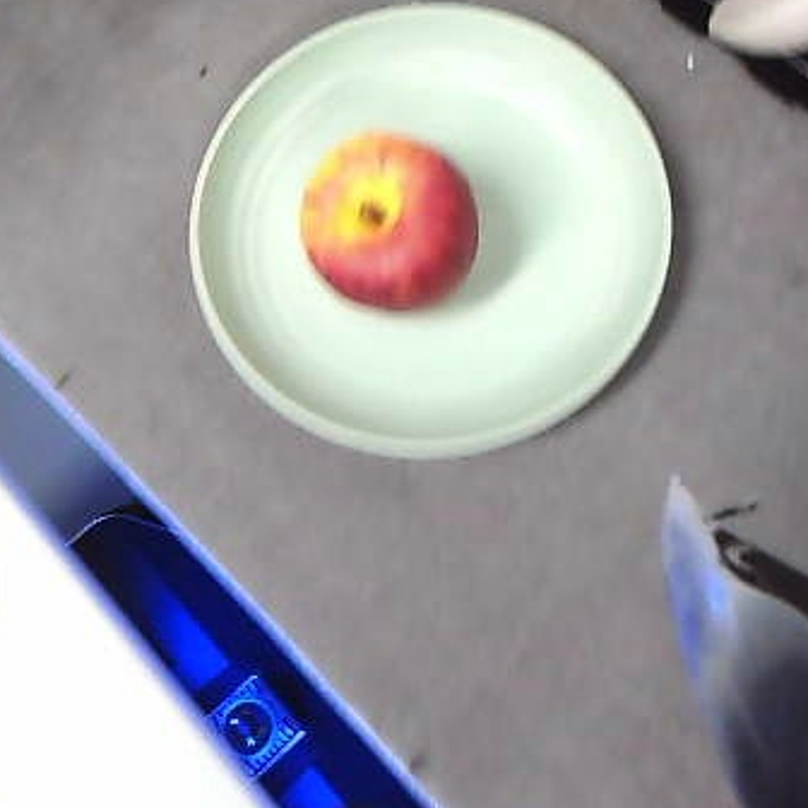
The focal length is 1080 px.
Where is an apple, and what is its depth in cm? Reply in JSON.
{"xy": [388, 217], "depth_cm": 40.5}
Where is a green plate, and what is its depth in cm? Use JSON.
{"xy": [472, 373], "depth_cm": 45.0}
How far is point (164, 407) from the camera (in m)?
0.47
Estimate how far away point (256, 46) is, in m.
0.51
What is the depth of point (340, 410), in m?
0.44
